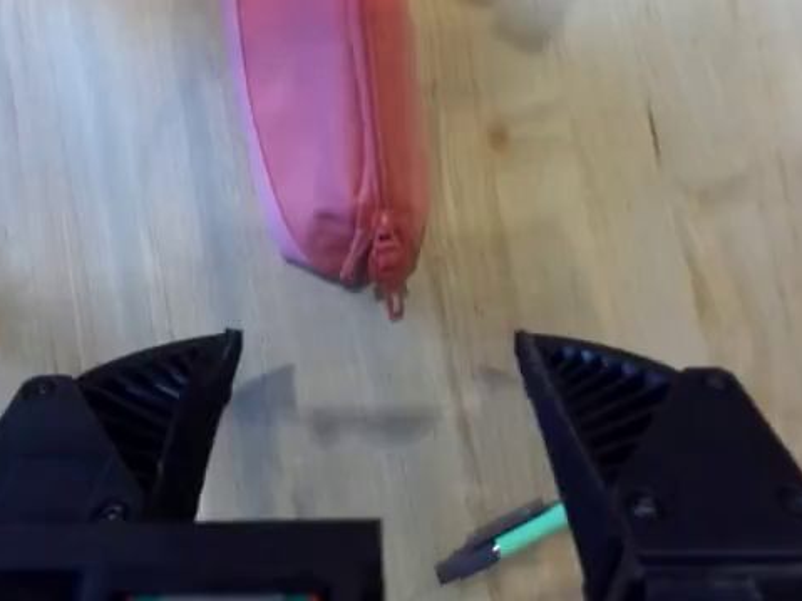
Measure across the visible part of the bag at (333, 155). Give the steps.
Actual size ≈ 8.0 cm
Edges: (256, 165), (426, 144)
Size in the image = √((426 − 256)² + (165 − 144)²) = 171 px
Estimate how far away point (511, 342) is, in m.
0.322
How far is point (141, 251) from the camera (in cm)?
32.3
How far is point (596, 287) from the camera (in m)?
0.326
